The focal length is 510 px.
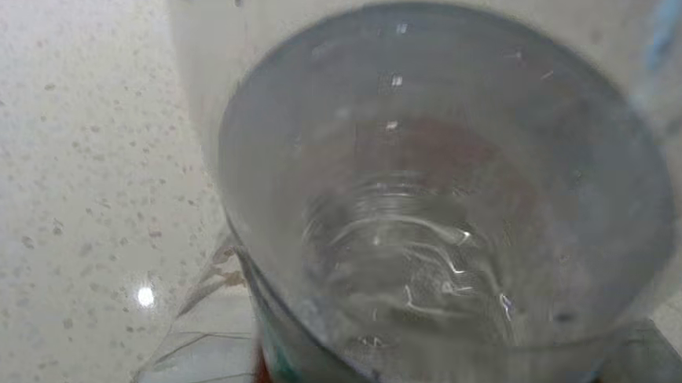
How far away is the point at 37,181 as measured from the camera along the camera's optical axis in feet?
0.531

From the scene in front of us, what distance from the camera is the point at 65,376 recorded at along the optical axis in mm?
124

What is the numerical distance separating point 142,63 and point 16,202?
0.239 ft

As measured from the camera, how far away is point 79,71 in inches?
7.71

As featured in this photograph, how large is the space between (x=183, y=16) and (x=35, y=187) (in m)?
0.100

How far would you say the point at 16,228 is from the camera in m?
0.150

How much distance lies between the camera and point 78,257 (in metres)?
0.146

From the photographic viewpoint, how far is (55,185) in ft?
0.529

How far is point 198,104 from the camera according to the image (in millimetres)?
189

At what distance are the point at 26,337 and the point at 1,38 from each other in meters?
0.133

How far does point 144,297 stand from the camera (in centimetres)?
13.9

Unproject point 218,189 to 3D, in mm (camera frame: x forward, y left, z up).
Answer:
(165, 40, 0)

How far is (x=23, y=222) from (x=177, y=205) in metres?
0.045

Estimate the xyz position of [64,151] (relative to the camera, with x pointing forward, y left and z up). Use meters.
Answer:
(0.171, 0.092, 0.013)

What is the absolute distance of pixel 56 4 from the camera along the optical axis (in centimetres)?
22.1

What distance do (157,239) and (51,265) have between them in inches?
1.15

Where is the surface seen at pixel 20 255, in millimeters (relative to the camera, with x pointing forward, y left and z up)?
(145, 91, -18)
